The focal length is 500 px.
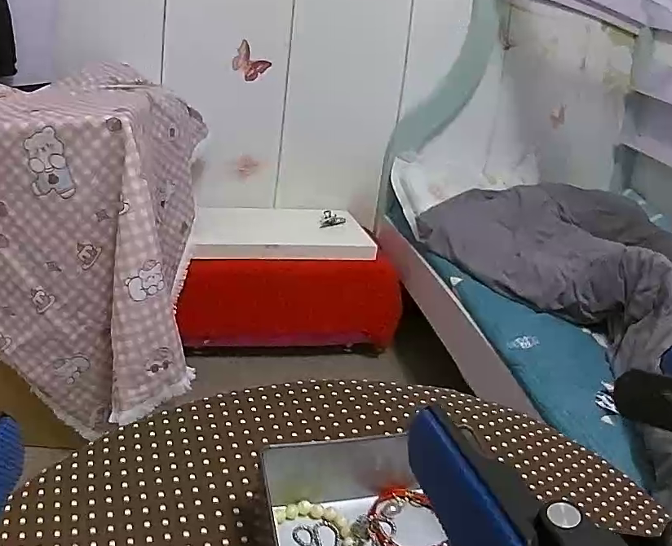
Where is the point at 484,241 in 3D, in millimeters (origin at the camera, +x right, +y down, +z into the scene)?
(423, -87, 1387)

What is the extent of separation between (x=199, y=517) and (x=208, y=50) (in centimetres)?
143.4

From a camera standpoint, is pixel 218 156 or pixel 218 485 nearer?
pixel 218 485

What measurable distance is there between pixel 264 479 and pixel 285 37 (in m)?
1.475

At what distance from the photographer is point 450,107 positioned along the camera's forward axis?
1.676 meters

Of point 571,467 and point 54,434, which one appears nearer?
point 571,467

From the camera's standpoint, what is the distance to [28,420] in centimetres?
100.3

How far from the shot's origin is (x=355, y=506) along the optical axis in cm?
32.4

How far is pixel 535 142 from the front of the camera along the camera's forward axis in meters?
1.844

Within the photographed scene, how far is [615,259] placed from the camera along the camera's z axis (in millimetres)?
1096

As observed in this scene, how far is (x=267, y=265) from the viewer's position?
1.417 metres

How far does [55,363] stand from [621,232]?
163.7 centimetres

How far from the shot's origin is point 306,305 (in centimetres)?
150.4

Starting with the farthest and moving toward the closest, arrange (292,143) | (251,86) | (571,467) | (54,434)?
(292,143), (251,86), (54,434), (571,467)

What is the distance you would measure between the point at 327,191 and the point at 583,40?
1243 mm

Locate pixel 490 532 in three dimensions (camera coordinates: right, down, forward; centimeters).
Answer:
(3.0, 4.5, 7.9)

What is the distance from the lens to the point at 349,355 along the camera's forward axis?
1664 mm

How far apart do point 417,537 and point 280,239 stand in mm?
1220

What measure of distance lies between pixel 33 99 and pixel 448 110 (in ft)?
4.323

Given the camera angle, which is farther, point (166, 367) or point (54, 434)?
point (54, 434)

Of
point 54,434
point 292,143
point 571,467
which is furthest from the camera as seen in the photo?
point 292,143

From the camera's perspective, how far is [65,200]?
803 millimetres

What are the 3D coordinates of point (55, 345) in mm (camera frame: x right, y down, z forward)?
(-557, 148, 895)
